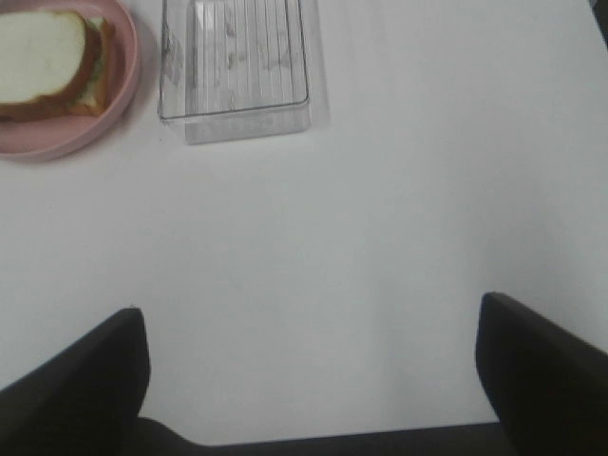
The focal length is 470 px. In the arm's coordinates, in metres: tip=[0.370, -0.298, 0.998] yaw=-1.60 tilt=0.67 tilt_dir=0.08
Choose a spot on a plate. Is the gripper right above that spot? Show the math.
Plate: at (51, 138)
Going straight down, the gripper lands at: (324, 351)
Error right in the picture: about -0.261 m
Error up in the picture: about 0.200 m
Picture right, in the arm's axes = (cos(yaw), sin(yaw)) = (cos(-1.60), sin(-1.60)) = (-0.029, -1.000)
Picture up, in the arm's axes = (-sin(yaw), cos(yaw)) = (1.000, -0.029)
Move = error right * picture right + error up * picture up = -0.261 * (-0.029, -1.000) + 0.200 * (1.000, -0.029) = (0.208, 0.255) m
Target = tip + move = (0.370, -0.298) + (0.208, 0.255) = (0.578, -0.043) m
Distance to move = sqrt(0.208^2 + 0.255^2) = 0.329 m
Lined up (within 0.02 m)? 0.329 >= 0.02, so no
